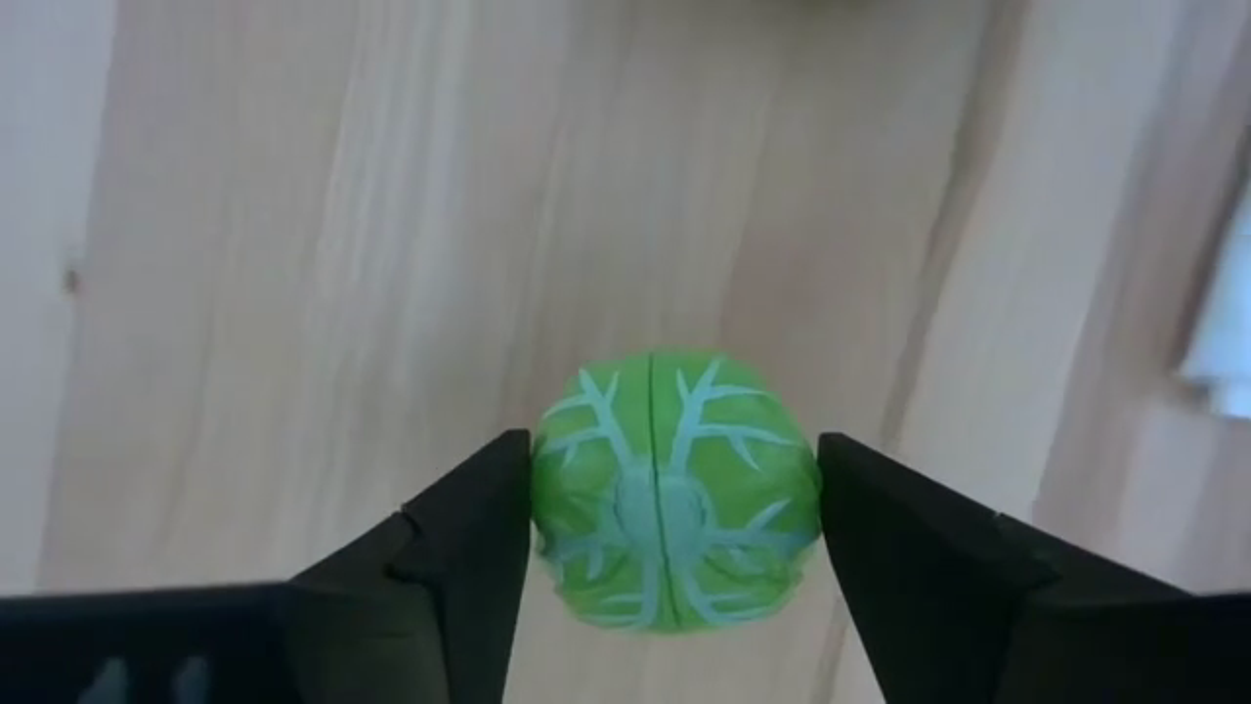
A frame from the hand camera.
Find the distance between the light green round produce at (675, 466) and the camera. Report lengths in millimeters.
It's roughly 86 mm from the lens.
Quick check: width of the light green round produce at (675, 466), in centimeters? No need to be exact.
About 4 cm.
